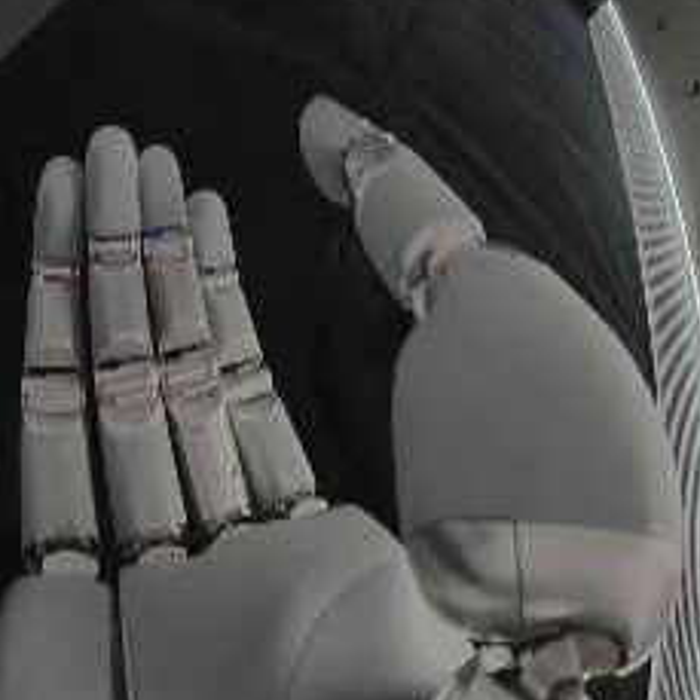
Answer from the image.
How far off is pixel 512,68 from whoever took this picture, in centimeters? 128.8 centimeters, roughly.
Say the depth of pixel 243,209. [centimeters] Looks like 62.8 centimeters.
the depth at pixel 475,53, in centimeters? 116.3 centimeters from the camera.
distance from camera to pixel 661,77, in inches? 70.6 inches or so.
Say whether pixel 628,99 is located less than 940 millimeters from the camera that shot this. nope
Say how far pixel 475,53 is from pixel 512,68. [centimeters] It comes to 22.5 centimeters.
